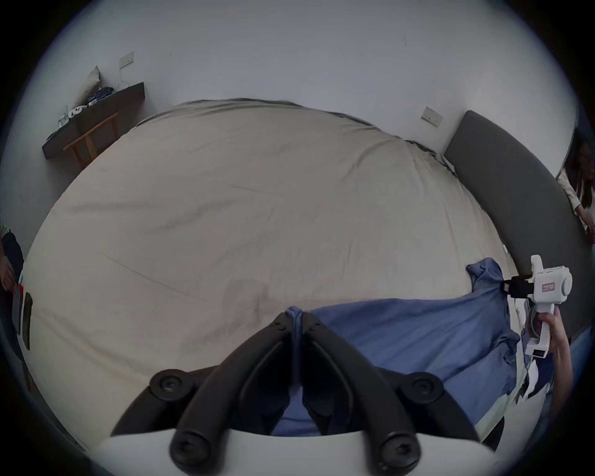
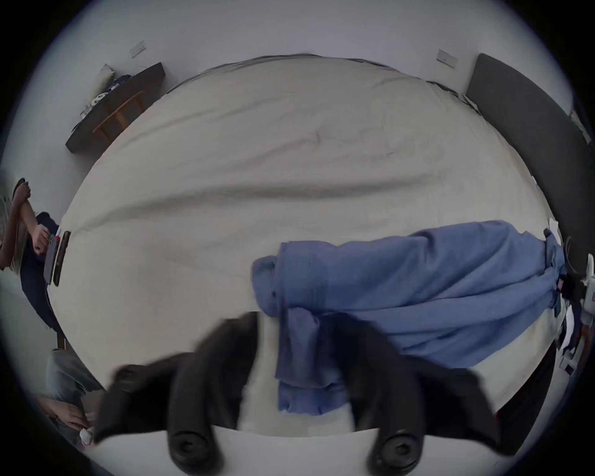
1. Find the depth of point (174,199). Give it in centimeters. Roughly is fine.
18 centimetres or so.
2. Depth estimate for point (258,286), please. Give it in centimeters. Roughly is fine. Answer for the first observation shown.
It's roughly 22 centimetres from the lens.
